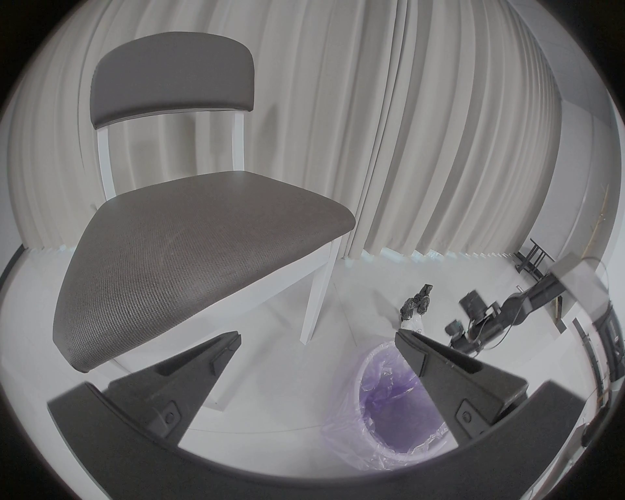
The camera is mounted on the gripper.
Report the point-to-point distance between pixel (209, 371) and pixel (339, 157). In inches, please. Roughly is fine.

29

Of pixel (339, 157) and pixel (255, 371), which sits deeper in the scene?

pixel (339, 157)

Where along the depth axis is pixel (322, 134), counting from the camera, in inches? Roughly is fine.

22

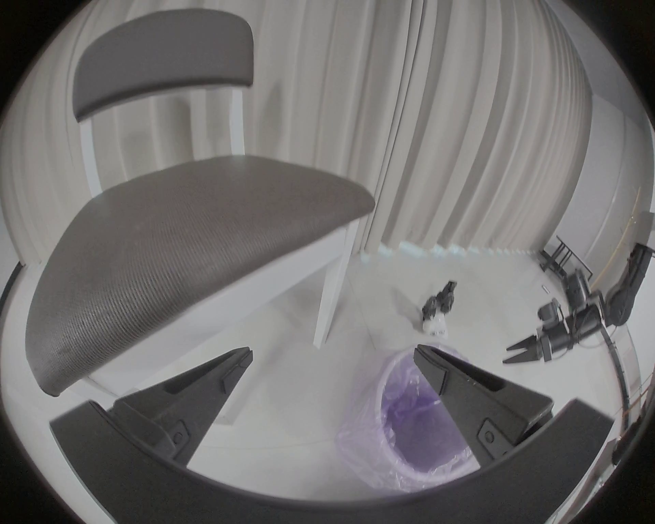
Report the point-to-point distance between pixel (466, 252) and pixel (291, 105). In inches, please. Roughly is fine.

53

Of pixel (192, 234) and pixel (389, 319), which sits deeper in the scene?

pixel (389, 319)

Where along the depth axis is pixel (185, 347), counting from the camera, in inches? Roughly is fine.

4

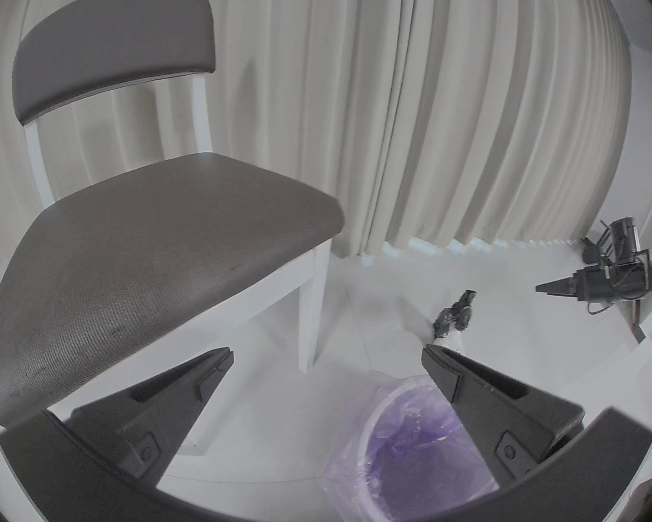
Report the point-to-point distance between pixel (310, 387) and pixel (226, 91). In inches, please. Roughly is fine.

33

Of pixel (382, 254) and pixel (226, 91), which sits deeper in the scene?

pixel (382, 254)

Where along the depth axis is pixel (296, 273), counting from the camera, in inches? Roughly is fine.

8

